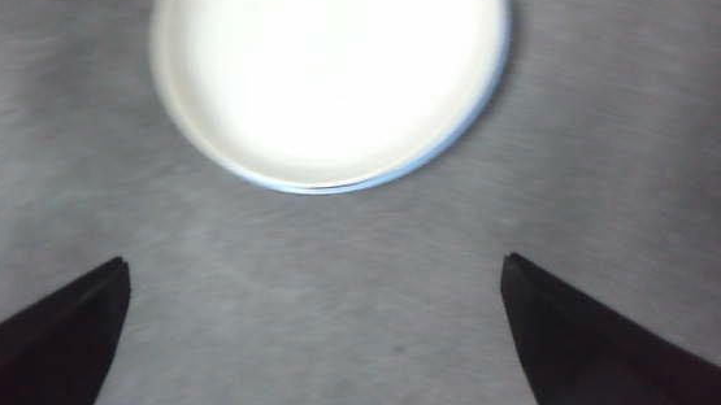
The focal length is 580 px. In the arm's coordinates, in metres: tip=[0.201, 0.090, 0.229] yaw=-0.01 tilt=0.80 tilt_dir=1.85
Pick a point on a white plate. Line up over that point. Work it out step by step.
White plate: at (331, 25)
Spot straight below the gripper: (426, 335)
Gap right in the image ~ -0.046 m
Gap up in the image ~ 0.189 m
Image right, in the arm's axes = (cos(yaw), sin(yaw)) = (cos(-0.01), sin(-0.01)) = (1.000, -0.010)
Image up, in the arm's axes = (-sin(yaw), cos(yaw)) = (0.010, 1.000)
Move = gap right * image right + gap up * image up = -0.046 * (1.000, -0.010) + 0.189 * (0.010, 1.000) = (-0.044, 0.189) m
New position = tip + move = (0.201, 0.090) + (-0.044, 0.189) = (0.157, 0.279) m
Distance to move = sqrt((-0.044)**2 + 0.189**2) = 0.194 m
Already lined up (within 0.02 m)? 0.194 >= 0.02, so no
